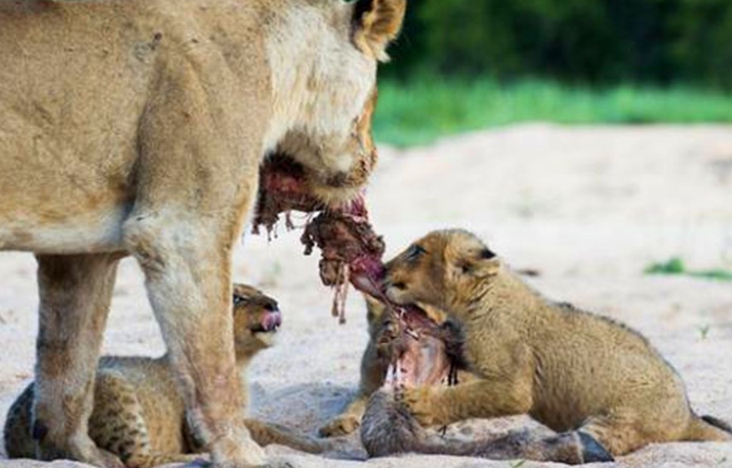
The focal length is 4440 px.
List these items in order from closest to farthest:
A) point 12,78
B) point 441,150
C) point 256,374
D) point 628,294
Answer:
point 12,78 < point 256,374 < point 628,294 < point 441,150

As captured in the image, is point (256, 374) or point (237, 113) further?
point (256, 374)

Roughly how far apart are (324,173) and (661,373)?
5.38 feet

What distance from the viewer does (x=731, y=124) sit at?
4941cm

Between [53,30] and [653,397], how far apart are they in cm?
311

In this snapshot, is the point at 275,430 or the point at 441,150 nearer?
the point at 275,430

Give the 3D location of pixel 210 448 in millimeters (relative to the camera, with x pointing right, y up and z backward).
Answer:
(-498, -689, -14241)

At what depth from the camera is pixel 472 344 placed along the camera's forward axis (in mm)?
16219

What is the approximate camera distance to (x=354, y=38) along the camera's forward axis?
15.1 meters

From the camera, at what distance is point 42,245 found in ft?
45.3

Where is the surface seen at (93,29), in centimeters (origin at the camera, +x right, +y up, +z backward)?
(-87, 65, -1419)

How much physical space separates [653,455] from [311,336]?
5.48 meters

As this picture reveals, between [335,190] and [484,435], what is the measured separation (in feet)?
6.28

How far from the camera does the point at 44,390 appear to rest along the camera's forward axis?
1548cm

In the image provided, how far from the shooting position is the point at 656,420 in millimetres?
16016

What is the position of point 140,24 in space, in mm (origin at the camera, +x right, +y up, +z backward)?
(-728, 677, -14328)

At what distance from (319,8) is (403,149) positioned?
109 ft

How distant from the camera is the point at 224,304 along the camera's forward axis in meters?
14.1

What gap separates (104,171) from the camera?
1389 centimetres

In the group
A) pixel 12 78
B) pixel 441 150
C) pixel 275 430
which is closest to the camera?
pixel 12 78

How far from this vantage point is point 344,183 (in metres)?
15.4

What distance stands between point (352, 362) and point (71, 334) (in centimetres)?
442

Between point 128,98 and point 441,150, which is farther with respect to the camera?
point 441,150
